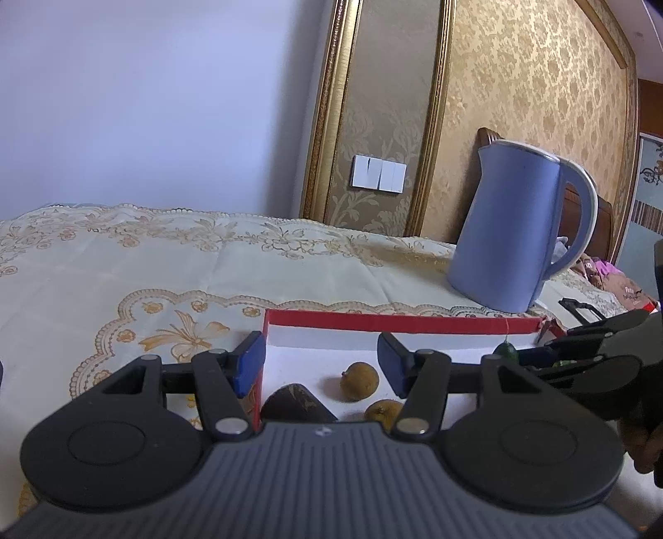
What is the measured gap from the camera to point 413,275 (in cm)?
44.4

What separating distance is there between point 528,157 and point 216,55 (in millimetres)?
781

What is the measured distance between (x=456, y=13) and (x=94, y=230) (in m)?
1.243

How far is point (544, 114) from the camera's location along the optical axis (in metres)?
1.058

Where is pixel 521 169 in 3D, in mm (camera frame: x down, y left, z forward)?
(-121, -260, 329)

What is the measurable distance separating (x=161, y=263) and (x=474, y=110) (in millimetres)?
1106

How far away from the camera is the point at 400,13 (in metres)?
0.677

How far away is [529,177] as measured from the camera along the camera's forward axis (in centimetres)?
32.5

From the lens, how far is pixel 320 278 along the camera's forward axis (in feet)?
1.262

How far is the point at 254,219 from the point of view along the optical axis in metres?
0.566

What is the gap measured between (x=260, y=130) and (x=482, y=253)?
2.195 feet

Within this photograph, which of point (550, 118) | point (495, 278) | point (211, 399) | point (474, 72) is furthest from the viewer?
point (550, 118)

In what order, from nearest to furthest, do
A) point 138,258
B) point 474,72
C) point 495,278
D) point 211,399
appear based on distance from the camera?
point 211,399 → point 138,258 → point 495,278 → point 474,72

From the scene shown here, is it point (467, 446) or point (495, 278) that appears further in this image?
point (495, 278)

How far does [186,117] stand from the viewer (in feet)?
2.338

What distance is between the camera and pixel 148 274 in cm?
31.7

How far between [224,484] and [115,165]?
0.904 m

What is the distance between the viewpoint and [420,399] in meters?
0.072

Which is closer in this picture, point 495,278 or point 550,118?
point 495,278

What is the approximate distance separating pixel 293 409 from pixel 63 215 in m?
0.593

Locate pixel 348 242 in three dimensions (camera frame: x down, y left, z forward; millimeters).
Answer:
(-34, -45, 534)

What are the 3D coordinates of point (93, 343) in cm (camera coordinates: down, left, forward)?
(6.7, 18.9, 19.7)

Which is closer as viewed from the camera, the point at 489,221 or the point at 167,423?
the point at 167,423
